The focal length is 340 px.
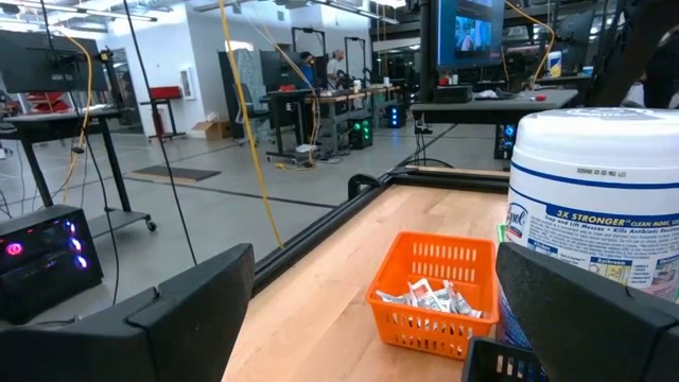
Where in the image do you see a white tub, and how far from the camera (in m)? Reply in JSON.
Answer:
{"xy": [594, 202], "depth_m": 0.178}

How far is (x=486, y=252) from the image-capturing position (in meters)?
0.38

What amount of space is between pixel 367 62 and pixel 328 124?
151.7 cm

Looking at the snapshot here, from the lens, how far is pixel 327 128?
12.926 feet

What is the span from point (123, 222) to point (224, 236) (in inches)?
26.73

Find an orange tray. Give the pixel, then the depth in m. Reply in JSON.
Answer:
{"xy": [436, 297], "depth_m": 0.357}

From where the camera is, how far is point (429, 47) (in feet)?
2.47

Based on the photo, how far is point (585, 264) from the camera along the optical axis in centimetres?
18.9

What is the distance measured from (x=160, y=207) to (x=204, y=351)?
3007 millimetres

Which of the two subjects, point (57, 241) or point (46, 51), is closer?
point (46, 51)

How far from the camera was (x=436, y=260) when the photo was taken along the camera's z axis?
40.5 centimetres

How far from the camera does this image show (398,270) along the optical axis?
0.39m

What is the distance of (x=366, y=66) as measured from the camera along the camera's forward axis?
476.8cm

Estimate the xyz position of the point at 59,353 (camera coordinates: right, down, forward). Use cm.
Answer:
(-3.6, 2.0, 4.3)

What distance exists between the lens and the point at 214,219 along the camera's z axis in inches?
94.17

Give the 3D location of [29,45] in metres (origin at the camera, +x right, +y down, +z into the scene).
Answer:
(-1.197, -0.572, 1.301)

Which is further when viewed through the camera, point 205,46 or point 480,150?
point 205,46

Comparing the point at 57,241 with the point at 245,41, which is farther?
the point at 245,41

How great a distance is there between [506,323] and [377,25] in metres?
5.32
